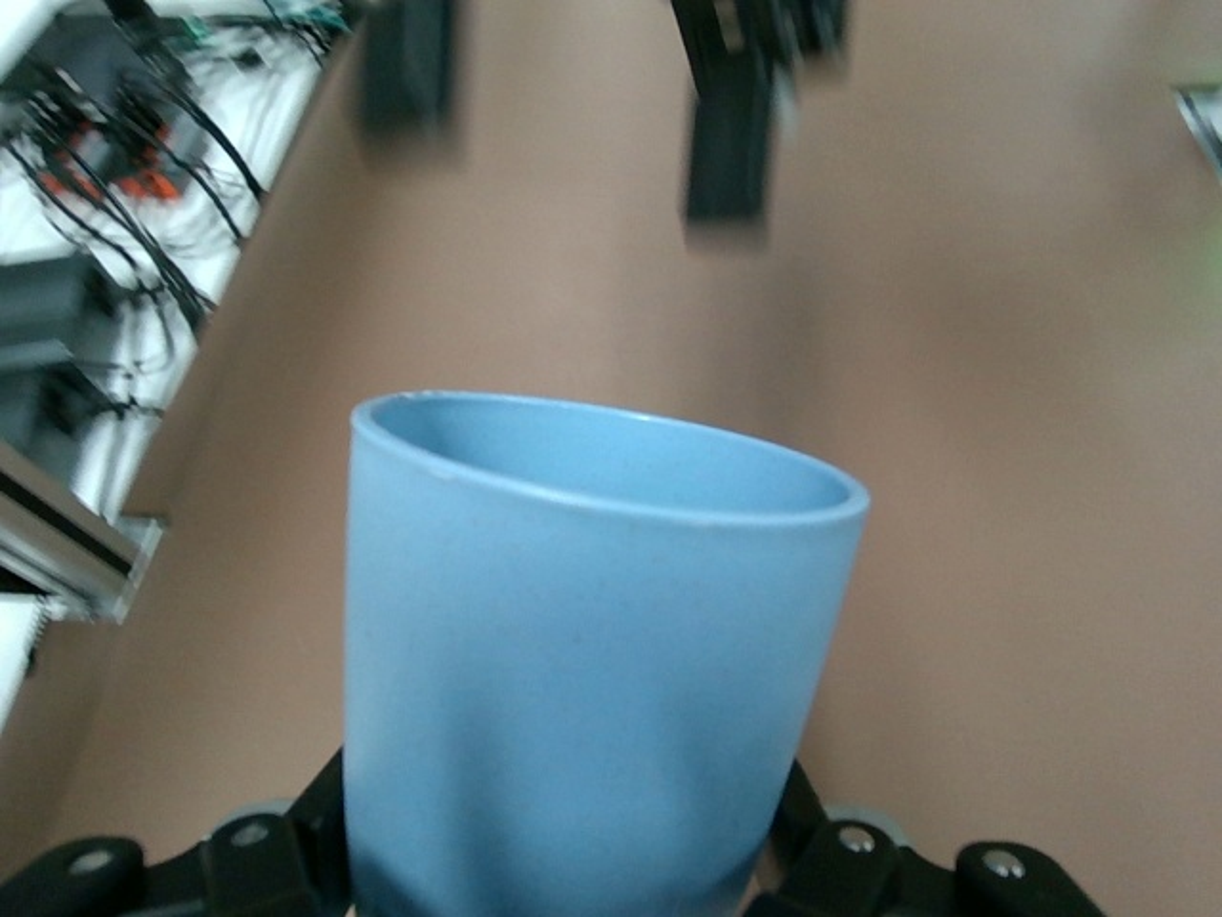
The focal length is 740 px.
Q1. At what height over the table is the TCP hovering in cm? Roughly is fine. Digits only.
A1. 29

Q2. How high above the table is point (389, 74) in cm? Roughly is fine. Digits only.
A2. 33

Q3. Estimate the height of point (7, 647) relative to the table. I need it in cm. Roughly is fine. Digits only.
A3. 0

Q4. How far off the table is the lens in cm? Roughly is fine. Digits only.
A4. 46

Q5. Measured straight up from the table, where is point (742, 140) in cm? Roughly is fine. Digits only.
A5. 30

